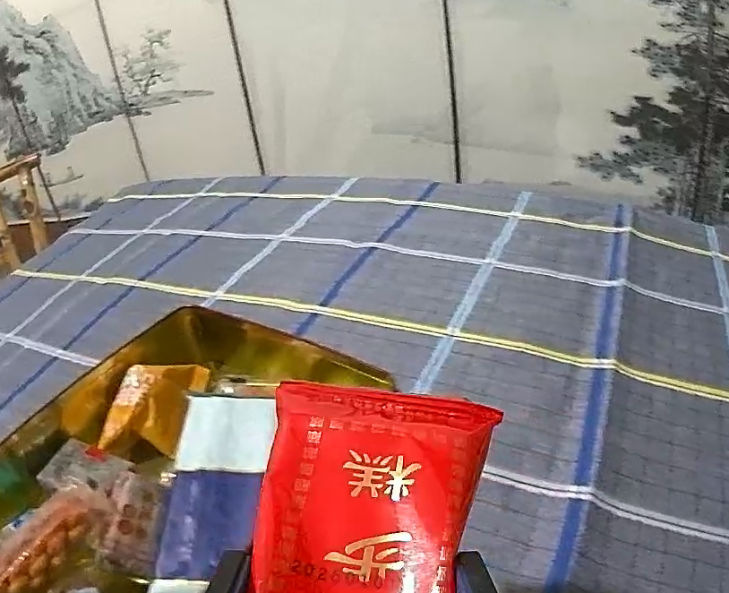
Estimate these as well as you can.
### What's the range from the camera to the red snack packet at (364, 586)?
About 0.100 m.

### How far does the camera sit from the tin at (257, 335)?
About 0.328 m.

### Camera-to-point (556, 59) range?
About 0.932 m.

